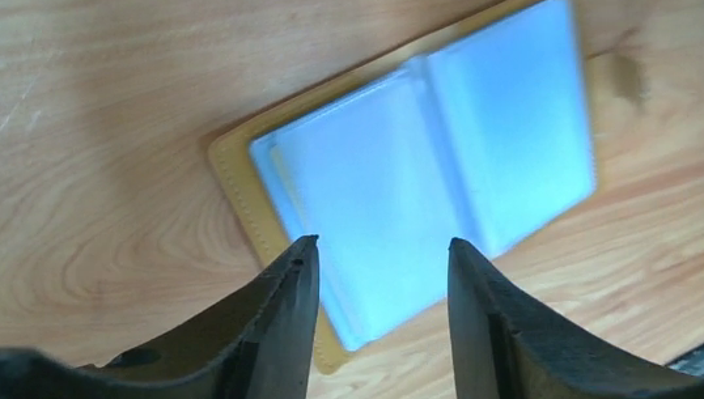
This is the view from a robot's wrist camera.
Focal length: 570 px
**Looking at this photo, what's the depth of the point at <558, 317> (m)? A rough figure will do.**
About 0.09 m from the camera.

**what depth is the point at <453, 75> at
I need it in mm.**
The point at <453, 75> sits about 205 mm away.

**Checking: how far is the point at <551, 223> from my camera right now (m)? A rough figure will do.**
It's about 0.26 m away.

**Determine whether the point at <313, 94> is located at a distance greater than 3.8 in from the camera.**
yes

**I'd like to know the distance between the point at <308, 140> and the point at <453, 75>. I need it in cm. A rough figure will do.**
Approximately 6 cm.

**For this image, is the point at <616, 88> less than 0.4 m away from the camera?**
yes

